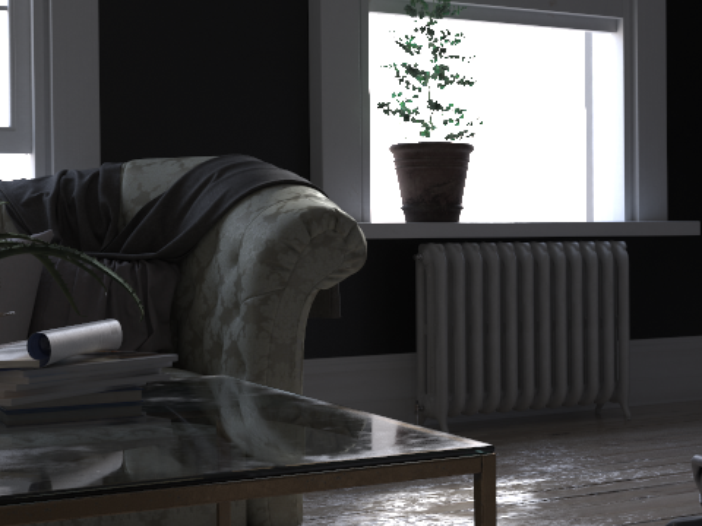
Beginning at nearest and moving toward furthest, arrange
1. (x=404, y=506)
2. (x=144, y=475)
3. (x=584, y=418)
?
1. (x=144, y=475)
2. (x=404, y=506)
3. (x=584, y=418)

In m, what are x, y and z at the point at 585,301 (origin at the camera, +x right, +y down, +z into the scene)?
(1.07, 0.18, 5.87)

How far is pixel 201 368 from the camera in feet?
13.7

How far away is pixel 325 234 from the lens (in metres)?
3.82

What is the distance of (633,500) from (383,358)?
188 centimetres

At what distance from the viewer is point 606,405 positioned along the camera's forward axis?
6250 mm

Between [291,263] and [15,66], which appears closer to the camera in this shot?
[291,263]

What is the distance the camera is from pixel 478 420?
19.5 ft

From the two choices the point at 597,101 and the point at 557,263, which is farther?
the point at 597,101

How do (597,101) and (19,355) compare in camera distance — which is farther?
(597,101)

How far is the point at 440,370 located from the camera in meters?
5.48

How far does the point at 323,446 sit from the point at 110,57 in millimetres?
3739

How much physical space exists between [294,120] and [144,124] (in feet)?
2.15

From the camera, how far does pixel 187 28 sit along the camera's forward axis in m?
5.38

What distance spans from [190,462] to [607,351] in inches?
173

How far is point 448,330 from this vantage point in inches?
221

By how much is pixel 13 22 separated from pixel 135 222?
46.2 inches

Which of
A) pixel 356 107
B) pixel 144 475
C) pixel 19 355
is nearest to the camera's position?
pixel 144 475

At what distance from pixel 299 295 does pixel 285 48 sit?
80.6 inches

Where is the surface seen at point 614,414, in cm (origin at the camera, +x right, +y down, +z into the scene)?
(125, 72, 607)

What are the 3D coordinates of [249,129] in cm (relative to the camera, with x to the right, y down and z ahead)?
(-42, -56, 550)

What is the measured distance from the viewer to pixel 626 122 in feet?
20.3

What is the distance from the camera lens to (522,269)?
5.67 metres
